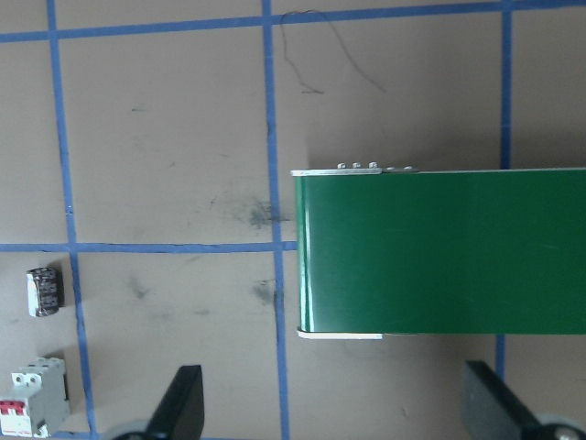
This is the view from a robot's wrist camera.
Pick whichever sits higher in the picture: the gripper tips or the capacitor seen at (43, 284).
the capacitor seen at (43, 284)

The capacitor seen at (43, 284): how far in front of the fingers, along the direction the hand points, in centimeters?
31.6 centimeters

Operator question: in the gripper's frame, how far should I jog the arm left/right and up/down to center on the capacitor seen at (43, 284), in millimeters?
left: 298 millimeters; down: 48 millimeters

